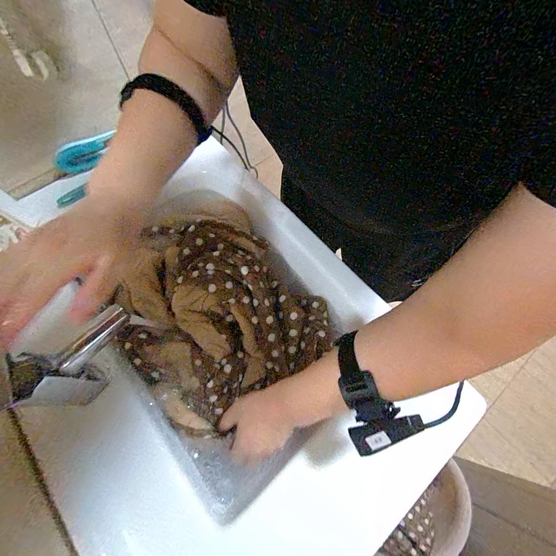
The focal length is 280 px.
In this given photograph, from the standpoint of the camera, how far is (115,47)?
1.555ft

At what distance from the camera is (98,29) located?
1.490ft

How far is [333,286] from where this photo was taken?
1.674 ft

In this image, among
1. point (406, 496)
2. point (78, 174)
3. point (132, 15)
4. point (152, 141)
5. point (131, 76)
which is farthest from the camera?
point (78, 174)

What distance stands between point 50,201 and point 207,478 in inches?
22.46

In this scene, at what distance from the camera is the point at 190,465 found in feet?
1.344

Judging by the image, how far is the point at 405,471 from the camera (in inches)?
14.87

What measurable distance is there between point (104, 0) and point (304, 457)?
0.734 m

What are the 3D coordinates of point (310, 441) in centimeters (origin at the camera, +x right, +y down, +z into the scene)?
(4.5, 22.7, 38.8)

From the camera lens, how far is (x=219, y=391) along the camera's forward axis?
0.442 metres

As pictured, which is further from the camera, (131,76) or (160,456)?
(131,76)

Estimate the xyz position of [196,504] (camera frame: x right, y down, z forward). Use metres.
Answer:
(-0.111, 0.310, 0.382)

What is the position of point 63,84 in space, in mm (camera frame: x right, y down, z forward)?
(-345, -311, 449)

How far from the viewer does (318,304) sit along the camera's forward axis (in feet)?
1.612

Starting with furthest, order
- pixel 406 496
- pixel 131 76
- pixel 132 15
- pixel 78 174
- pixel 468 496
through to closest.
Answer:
pixel 468 496
pixel 78 174
pixel 131 76
pixel 132 15
pixel 406 496

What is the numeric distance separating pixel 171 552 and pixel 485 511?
0.832 metres

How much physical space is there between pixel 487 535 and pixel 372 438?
0.765 meters

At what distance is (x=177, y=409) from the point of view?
1.429 ft

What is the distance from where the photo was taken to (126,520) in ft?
1.187

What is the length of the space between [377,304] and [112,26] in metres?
0.625

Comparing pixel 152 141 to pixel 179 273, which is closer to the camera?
pixel 152 141

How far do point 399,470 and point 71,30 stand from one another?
2.643 ft

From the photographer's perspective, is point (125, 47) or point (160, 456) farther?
point (125, 47)
